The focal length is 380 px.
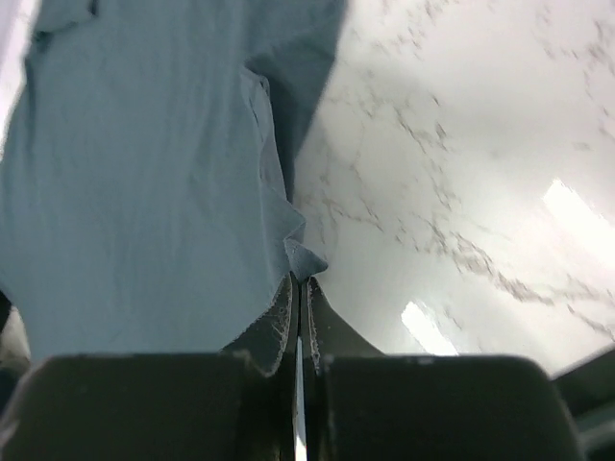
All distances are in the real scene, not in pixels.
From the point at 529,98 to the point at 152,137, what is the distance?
34.5 cm

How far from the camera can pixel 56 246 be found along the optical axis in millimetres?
510

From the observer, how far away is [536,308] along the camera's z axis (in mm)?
246

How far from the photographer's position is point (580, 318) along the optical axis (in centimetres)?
23.5

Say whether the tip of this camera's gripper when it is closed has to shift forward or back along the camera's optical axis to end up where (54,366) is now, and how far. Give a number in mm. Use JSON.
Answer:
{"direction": "back", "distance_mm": 115}

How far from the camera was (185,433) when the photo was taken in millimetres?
30

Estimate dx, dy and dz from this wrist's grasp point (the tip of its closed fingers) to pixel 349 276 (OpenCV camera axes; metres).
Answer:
(0.038, 0.016, 0.160)

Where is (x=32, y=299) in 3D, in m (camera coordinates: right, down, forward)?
(-0.414, 0.103, 0.562)

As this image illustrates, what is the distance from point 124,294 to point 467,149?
16.04 inches

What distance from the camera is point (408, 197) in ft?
0.907

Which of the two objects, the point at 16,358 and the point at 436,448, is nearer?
the point at 436,448

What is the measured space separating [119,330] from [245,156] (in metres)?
0.290

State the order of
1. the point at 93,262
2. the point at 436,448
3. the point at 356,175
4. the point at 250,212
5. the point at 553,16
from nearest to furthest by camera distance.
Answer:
the point at 436,448, the point at 553,16, the point at 356,175, the point at 250,212, the point at 93,262

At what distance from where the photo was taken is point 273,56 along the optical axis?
0.308 meters

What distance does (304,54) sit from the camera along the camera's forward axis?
29.9 centimetres

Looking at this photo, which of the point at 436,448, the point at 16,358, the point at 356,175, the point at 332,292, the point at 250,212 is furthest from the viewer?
the point at 16,358

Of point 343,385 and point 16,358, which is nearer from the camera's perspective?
point 343,385

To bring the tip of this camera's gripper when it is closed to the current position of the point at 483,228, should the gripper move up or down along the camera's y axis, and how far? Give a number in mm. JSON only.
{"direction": "up", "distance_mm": 23}

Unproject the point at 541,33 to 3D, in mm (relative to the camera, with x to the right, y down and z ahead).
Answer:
(142, -120, 224)

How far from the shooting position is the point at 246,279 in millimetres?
360

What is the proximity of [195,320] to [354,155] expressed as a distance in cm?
24.5

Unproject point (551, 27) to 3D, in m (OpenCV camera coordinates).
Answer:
(0.146, -0.122, 0.221)

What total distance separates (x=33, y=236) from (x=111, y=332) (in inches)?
7.81

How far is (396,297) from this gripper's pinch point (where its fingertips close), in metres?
0.163

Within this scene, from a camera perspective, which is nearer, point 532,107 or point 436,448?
point 436,448

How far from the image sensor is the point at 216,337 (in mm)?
390

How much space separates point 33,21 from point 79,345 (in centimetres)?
42.8
